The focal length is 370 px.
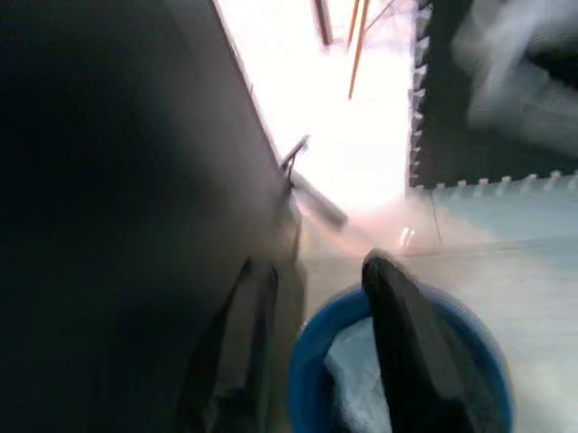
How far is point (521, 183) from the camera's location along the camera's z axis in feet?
2.83

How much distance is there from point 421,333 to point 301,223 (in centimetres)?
86.6

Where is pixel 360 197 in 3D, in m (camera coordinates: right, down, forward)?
(0.181, -0.051, 0.957)

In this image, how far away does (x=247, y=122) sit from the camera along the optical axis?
606 millimetres

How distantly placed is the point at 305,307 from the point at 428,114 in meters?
0.47

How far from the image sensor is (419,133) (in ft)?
2.40

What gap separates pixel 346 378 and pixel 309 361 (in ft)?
0.27

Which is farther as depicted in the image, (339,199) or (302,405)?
(339,199)

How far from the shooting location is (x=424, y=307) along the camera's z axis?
8.0cm

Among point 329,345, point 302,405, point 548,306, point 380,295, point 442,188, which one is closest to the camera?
point 380,295

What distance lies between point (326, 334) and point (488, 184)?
571 millimetres

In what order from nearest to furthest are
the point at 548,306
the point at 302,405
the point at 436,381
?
the point at 436,381, the point at 302,405, the point at 548,306

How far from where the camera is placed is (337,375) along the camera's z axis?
60.1cm

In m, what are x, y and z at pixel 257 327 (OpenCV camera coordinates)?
(-0.007, 0.024, 0.078)

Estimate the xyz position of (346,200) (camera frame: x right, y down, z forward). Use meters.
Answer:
(0.144, -0.041, 0.961)

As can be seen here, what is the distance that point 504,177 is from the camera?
33.23 inches

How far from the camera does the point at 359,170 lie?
1012mm

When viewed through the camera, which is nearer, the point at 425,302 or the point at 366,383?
the point at 425,302

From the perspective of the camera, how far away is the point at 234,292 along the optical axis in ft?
0.29

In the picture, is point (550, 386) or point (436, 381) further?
point (550, 386)

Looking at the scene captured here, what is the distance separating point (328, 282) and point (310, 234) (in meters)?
0.14

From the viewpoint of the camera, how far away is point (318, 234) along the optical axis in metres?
0.92

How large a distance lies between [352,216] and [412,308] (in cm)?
85.9
